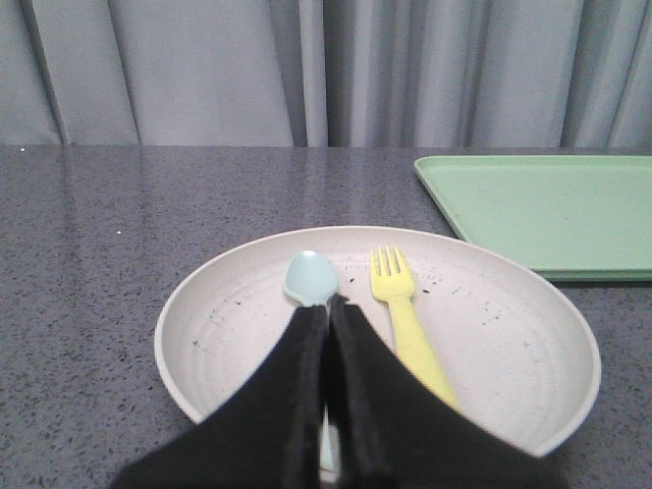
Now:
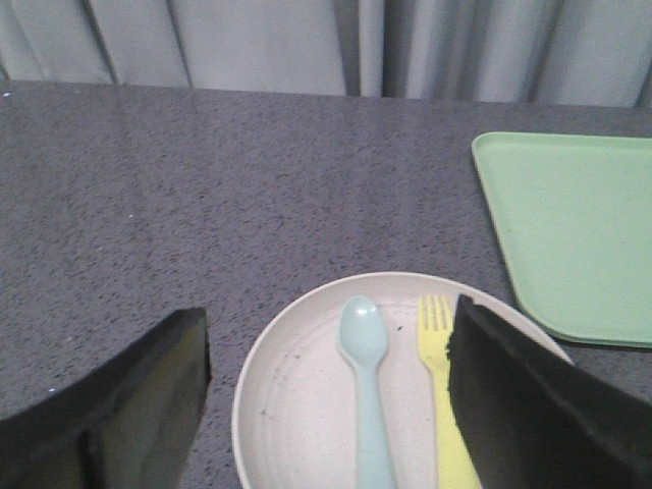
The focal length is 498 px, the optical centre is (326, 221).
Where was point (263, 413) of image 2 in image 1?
[195, 343]
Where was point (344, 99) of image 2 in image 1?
[292, 148]
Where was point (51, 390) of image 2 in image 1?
out of view
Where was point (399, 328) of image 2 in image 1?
[351, 280]
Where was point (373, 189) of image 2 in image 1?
[321, 198]
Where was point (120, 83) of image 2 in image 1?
[69, 142]
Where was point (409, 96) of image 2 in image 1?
[353, 145]
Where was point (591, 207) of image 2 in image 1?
[533, 197]
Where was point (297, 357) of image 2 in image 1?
[239, 303]
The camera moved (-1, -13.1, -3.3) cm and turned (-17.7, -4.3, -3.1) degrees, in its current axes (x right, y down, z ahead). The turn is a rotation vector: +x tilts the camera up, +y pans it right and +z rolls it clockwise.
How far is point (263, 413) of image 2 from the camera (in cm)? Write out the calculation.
In image 1: (195, 343)
Lens distortion: small
With the camera's turn undone = (195, 343) rotated by (17.7, 4.3, 3.1) degrees = (235, 180)
Parallax in y = 180 - 413 = -233 px
Pixels from centre = 180 - 221 = -41 px
Depth = (focal length × move down - pixels from centre × move ahead) / parallax = (498 × (-13.1) - (-41) × (-3.3)) / (-233) = (-6523.8 - 135.3) / (-233) = -6659.1 / (-233) = 28.6 cm
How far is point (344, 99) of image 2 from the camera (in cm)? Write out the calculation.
In image 1: (292, 148)
Lens distortion: small
With the camera's turn undone = (292, 148) rotated by (17.7, 4.3, 3.1) degrees = (337, -23)
Parallax in y = -23 - 99 = -122 px
Pixels from centre = -23 - 221 = -244 px
Depth = (focal length × move down - pixels from centre × move ahead) / parallax = (498 × (-13.1) - (-244) × (-3.3)) / (-122) = (-6523.8 - 805.2) / (-122) = -7329 / (-122) = 60.1 cm
